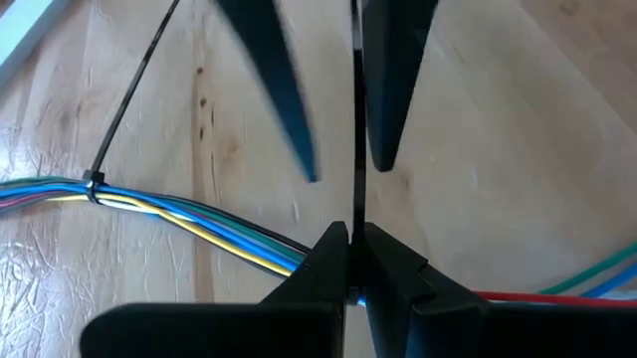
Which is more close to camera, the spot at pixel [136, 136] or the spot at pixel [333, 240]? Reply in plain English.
Should be the spot at pixel [333, 240].

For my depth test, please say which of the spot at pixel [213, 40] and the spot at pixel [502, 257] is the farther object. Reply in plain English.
My answer is the spot at pixel [213, 40].

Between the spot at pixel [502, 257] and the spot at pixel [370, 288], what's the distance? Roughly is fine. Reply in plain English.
approx 5 centimetres

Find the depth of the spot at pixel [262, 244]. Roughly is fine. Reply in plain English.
Maybe 13 centimetres.

